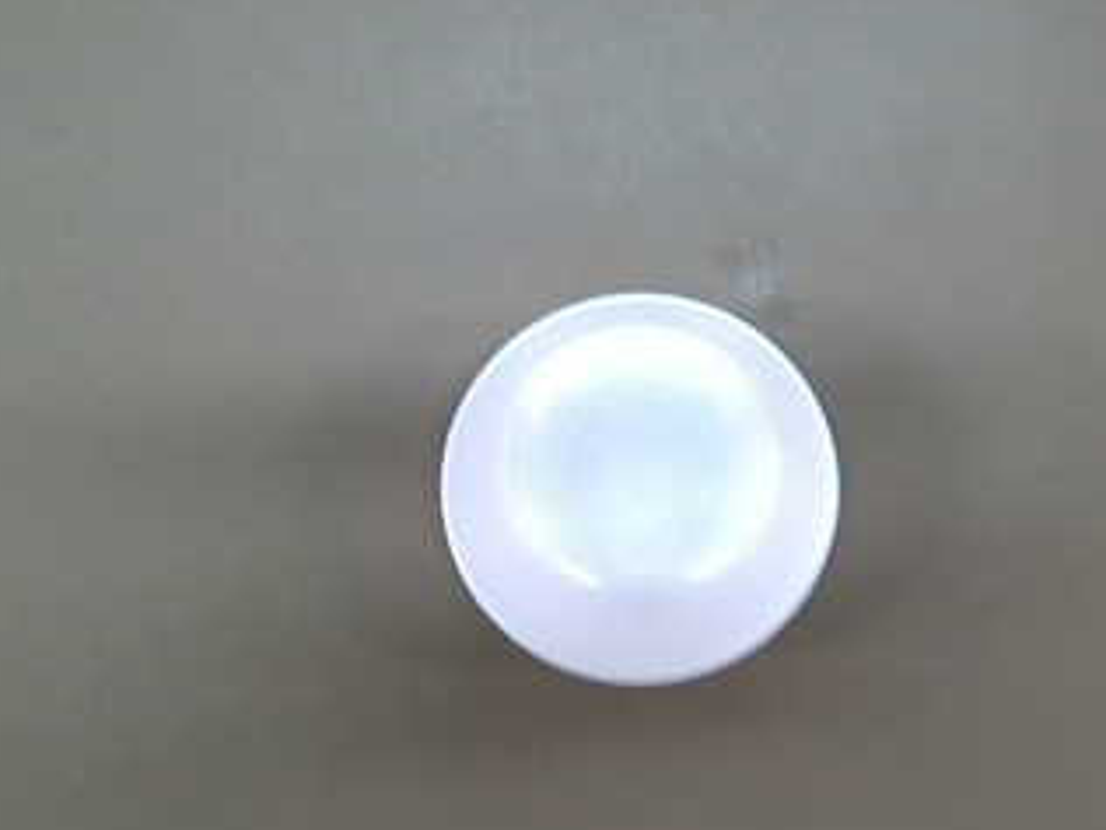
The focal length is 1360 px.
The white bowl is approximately 128 mm in width.
